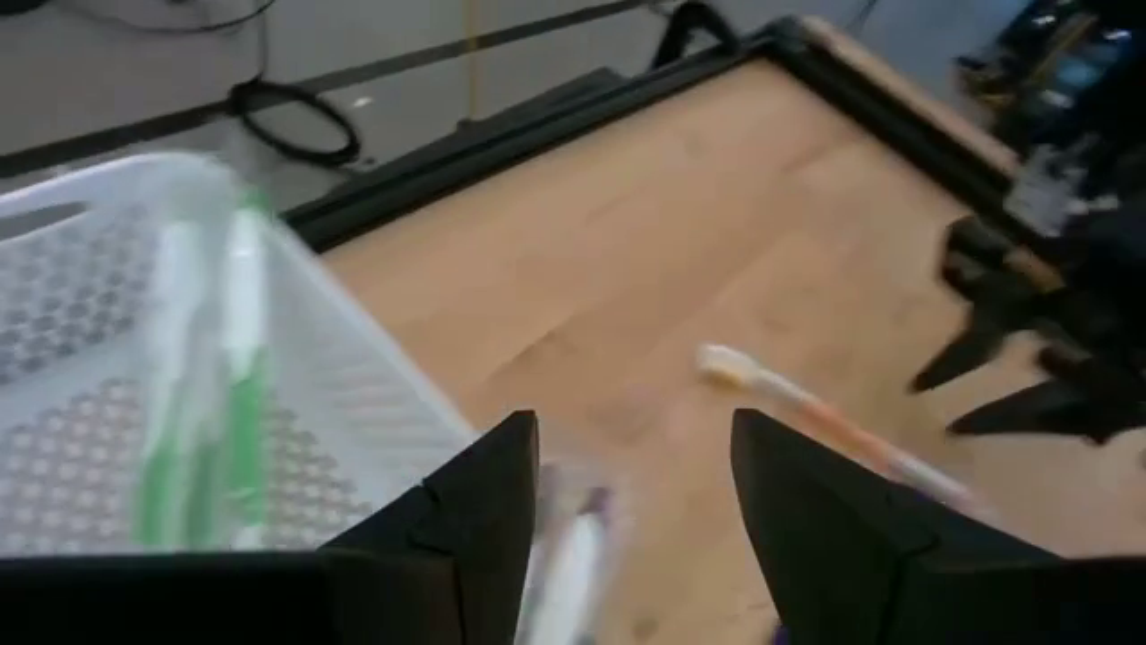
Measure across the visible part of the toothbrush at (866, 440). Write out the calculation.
Physical span ≈ 19.4 cm
Edge pixels: (698, 350), (979, 502)
Span in pixels = √((979 - 698)² + (502 - 350)²) = 319 px
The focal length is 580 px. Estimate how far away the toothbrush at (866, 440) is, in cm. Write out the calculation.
Distance = focal length · physical span / span in pixels = 580 · 19.4 / 319 = 35.3 cm
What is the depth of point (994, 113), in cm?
296.9
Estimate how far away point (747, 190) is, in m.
0.462
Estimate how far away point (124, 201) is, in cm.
21.4
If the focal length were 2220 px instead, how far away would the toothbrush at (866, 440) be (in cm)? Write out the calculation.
Distance = focal length · physical span / span in pixels = 2220 · 19.4 / 319 = 135.0 cm
